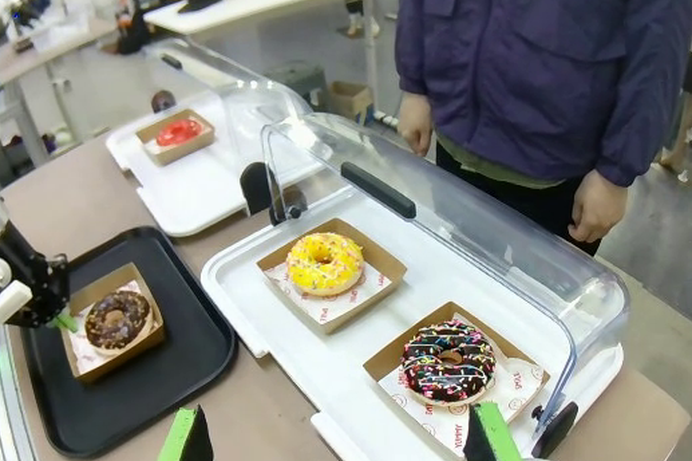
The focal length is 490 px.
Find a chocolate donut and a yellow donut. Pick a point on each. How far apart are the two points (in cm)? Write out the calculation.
Chocolate donut: pixel (450, 361), depth ≈ 46.5 cm
Yellow donut: pixel (324, 260), depth ≈ 59.9 cm
Difference in the image plane ≈ 16.7 cm
Depth difference = 59.9 - 46.5 = 13.4 cm
Distance = √(difference in the image plane² + depth difference²) = √(16.7² + 13.4²) = 21.4 cm
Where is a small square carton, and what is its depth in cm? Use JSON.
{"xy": [125, 274], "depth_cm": 62.0}
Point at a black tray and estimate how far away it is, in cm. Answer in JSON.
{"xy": [87, 420], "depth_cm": 47.7}
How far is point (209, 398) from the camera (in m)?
0.49
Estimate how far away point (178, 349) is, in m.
0.55
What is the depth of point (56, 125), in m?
2.33
